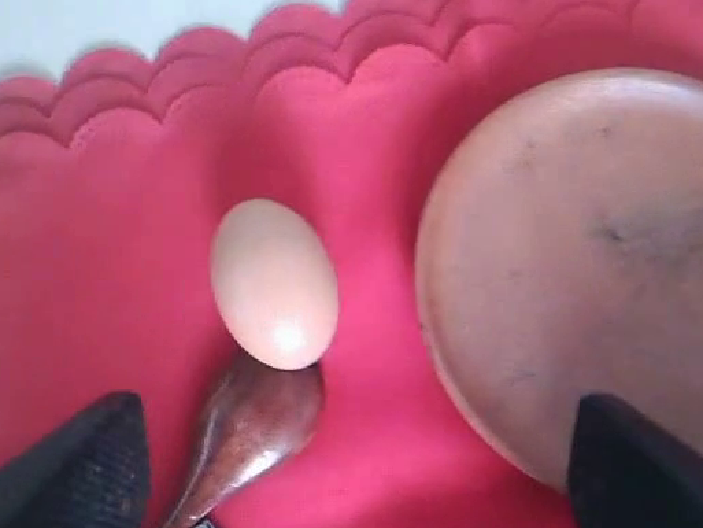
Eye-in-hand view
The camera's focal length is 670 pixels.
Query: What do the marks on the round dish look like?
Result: It has a few dark, smudgy marks on its surface.
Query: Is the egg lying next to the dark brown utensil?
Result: Yes, it is.
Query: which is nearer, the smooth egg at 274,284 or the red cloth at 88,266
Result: smooth egg
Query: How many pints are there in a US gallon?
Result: There are eight pints in a US gallon.
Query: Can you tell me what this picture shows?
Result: An egg, a dark brown wooden-looking spoon and a round brownish dish sit on a bright pinkish-red cloth, with dark gripper fingers at the bottom corners.
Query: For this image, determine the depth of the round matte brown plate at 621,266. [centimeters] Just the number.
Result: 24.1
